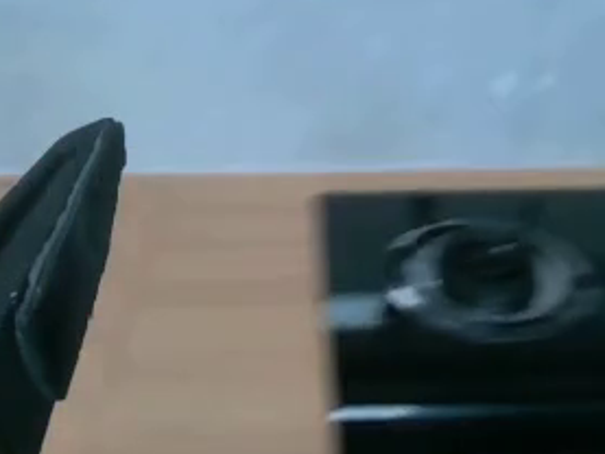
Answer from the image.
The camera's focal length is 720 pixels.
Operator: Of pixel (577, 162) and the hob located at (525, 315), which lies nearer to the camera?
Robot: The nearer one is the hob located at (525, 315).
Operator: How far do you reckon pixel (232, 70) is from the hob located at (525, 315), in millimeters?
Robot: About 469 millimeters, straight-line.
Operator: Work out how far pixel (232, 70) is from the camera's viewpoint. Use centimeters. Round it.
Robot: It's about 91 centimeters away.
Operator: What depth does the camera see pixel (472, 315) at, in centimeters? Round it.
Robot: Somewhere near 71 centimeters.
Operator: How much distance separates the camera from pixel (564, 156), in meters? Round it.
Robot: Depth: 1.00 meters.
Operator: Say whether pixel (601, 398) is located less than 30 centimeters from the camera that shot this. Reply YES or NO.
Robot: NO
